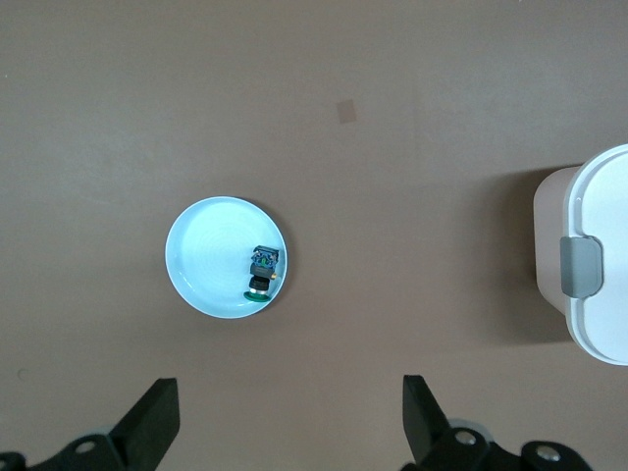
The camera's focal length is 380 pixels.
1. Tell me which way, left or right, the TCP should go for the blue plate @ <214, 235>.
Left
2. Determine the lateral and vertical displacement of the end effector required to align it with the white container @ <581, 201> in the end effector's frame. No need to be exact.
28 cm to the right and 8 cm up
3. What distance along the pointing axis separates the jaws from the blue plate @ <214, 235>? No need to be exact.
41 cm
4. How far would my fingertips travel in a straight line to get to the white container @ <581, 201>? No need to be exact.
37 cm
